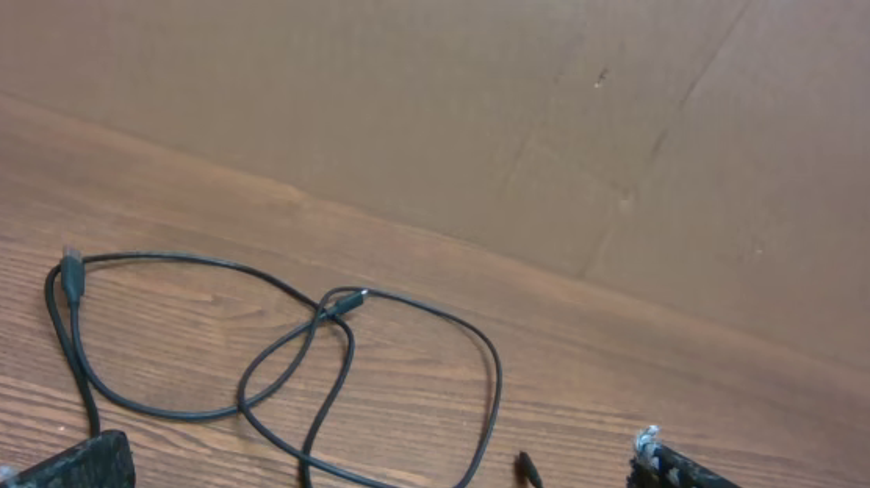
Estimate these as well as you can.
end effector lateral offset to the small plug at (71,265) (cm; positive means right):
-20
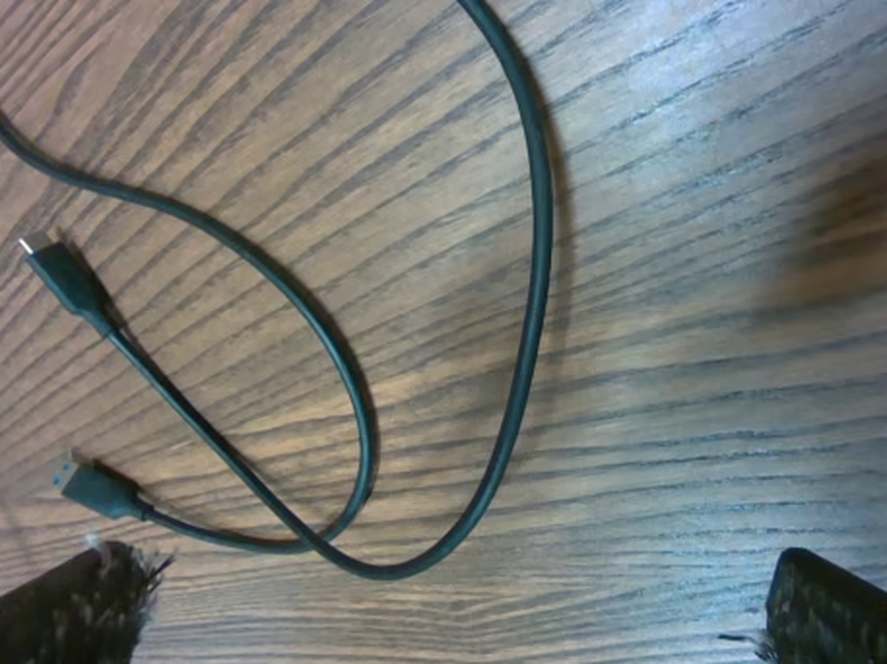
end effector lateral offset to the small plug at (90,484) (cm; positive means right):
-15
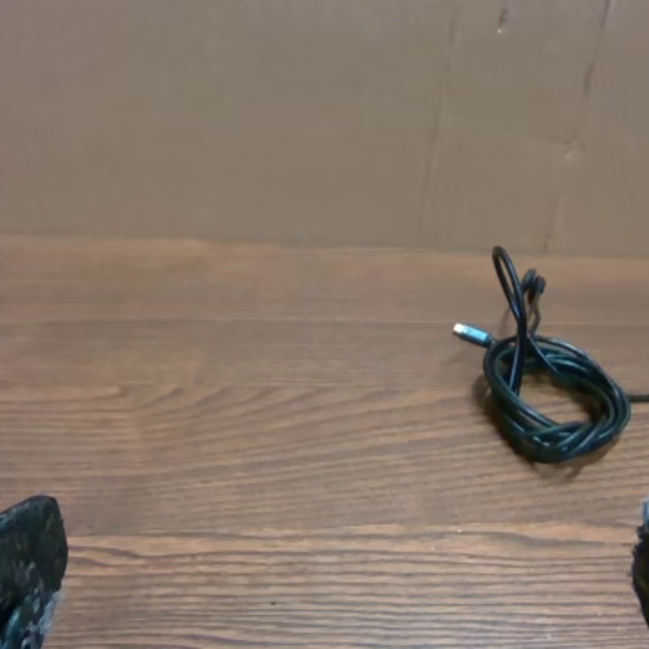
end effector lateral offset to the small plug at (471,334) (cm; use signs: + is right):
+9
